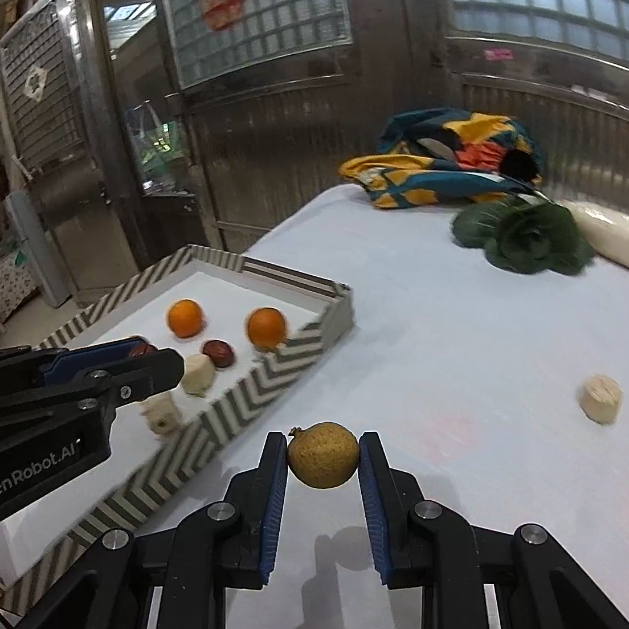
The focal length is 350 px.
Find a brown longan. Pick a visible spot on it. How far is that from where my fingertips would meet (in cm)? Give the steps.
Where the fingertips would meet: at (318, 452), depth: about 12.9 cm
Brown longan: at (322, 454), depth: about 10.9 cm
Ahead = object depth - fingertip depth = 10.9 - 12.9 = -2.0 cm
Right of the fingertips: about 0.1 cm
Down from the fingertips: about -0.5 cm
Distance = sqrt(ahead^2 + right^2 + down^2) = sqrt((-2.0)^2 + 0.1^2 + (-0.5)^2) = 2.1 cm
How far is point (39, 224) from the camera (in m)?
1.865
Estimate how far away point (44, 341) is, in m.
0.273
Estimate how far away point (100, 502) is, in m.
0.144
